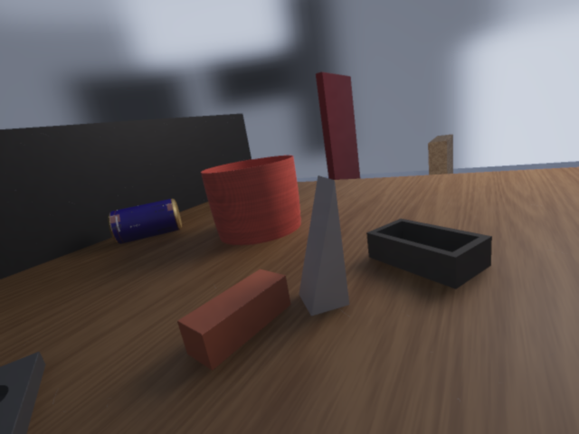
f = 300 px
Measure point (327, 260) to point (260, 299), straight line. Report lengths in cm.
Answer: 6.6
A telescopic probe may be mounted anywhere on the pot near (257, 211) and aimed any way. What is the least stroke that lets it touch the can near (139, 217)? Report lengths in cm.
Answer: 9.9
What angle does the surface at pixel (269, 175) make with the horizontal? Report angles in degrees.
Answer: 90
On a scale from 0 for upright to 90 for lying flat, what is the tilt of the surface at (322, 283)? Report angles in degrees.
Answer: 1
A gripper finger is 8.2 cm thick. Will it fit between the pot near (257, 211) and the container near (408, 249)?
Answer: Yes
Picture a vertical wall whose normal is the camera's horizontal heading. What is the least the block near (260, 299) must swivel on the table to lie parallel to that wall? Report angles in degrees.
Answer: 50
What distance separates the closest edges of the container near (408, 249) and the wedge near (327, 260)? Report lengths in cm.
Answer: 7.0
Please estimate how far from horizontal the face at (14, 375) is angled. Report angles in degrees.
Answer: 0
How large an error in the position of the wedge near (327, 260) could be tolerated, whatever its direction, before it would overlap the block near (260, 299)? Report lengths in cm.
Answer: 1.2
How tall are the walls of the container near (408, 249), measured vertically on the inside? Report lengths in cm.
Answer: 2.4
